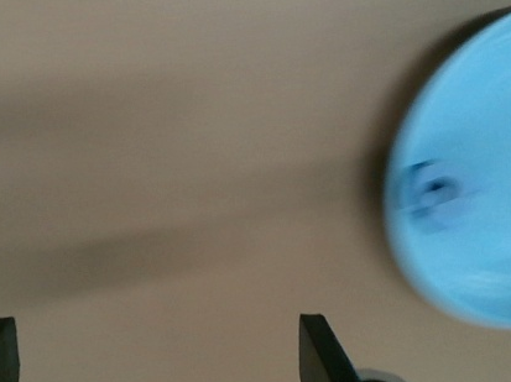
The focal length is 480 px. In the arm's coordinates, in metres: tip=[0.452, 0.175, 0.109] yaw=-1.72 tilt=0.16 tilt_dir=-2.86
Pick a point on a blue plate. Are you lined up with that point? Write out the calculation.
Blue plate: at (509, 136)
Spot straight below the gripper: (155, 206)
Gap right in the image ≈ 0.203 m
Gap up in the image ≈ 0.035 m
Image right, in the arm's axes = (cos(yaw), sin(yaw)) = (cos(-1.72), sin(-1.72)) = (-0.149, -0.989)
Image up, in the arm's axes = (-sin(yaw), cos(yaw)) = (0.989, -0.149)
Move = gap right × image right + gap up × image up = 0.203 × (-0.149, -0.989) + 0.035 × (0.989, -0.149) = (0.004, -0.206) m
Goal = tip + move = (0.452, 0.175) + (0.004, -0.206) = (0.456, -0.031) m
Distance to move = √(0.004² + (-0.206)²) = 0.206 m
Lined up (within 0.02 m)? 0.206 ≥ 0.02, so no
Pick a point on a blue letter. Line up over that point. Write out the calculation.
Blue letter: at (436, 191)
Spot straight below the gripper: (155, 206)
Gap right in the image ≈ 0.159 m
Gap up in the image ≈ 0.006 m
Image right, in the arm's axes = (cos(yaw), sin(yaw)) = (cos(-1.72), sin(-1.72)) = (-0.149, -0.989)
Image up, in the arm's axes = (-sin(yaw), cos(yaw)) = (0.989, -0.149)
Move = gap right × image right + gap up × image up = 0.159 × (-0.149, -0.989) + 0.006 × (0.989, -0.149) = (-0.018, -0.158) m
Goal = tip + move = (0.452, 0.175) + (-0.018, -0.158) = (0.434, 0.017) m
Distance to move = √((-0.018)² + (-0.158)²) = 0.159 m
Lined up already (within 0.02 m)? 0.159 ≥ 0.02, so no
